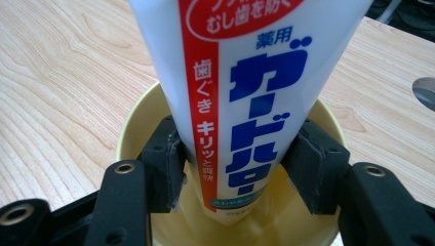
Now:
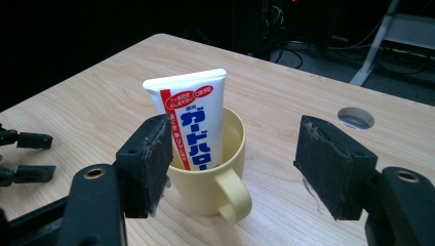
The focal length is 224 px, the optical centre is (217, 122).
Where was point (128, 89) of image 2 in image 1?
[92, 16]
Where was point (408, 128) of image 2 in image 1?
out of view
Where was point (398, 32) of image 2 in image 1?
out of view
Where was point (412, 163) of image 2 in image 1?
out of view
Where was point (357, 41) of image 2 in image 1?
out of view
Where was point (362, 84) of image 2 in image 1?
hidden
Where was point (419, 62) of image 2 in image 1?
out of view
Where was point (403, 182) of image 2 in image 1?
on the gripper
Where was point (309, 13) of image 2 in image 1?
out of view
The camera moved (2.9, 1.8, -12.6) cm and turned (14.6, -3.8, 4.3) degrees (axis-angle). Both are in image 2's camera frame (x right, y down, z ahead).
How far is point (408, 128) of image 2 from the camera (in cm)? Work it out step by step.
Match in image 1: out of view, so can't triangulate
Estimated depth ≈ 31.4 cm
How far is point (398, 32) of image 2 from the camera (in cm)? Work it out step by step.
Match in image 1: out of view, so can't triangulate
Estimated depth ≈ 126.6 cm
